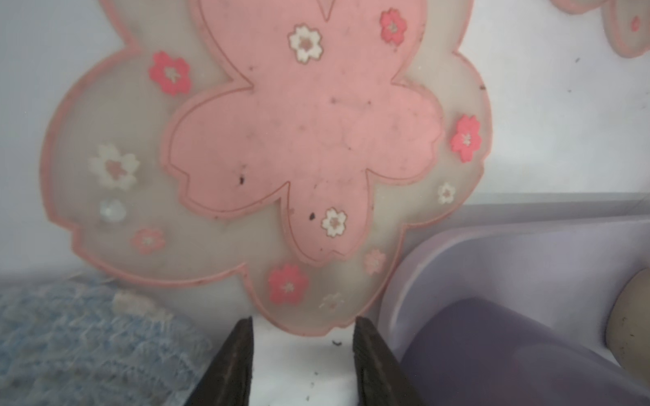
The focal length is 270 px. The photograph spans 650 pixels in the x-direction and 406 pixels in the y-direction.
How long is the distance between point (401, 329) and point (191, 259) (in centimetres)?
9.5

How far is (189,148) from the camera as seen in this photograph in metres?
0.075

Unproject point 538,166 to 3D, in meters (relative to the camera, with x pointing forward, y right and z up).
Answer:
(0.146, 0.107, 0.018)

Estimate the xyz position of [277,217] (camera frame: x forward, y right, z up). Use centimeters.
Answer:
(9.3, -1.6, -0.4)

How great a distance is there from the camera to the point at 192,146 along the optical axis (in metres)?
0.075

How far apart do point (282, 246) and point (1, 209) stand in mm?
74

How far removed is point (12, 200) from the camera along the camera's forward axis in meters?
0.062

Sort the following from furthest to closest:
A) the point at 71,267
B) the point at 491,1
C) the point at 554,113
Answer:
the point at 554,113
the point at 491,1
the point at 71,267

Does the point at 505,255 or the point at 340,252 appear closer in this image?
the point at 340,252

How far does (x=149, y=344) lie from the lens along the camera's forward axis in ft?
0.283

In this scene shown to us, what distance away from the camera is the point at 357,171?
0.332 feet

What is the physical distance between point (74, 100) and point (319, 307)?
9.8 centimetres

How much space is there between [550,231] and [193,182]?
17.6cm

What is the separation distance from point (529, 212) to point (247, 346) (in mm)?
151

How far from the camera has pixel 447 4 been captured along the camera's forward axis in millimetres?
98

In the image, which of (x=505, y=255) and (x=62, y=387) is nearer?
(x=62, y=387)

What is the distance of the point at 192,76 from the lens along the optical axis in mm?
70

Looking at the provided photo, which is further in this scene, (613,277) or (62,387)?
(613,277)

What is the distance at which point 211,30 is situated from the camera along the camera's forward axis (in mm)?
69

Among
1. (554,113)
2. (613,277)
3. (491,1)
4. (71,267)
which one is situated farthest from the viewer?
(613,277)

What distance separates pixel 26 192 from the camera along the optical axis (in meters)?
0.062

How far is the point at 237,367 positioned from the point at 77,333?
1.87 inches

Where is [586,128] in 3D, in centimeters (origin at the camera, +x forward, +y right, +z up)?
(15.5, 13.9, 3.8)
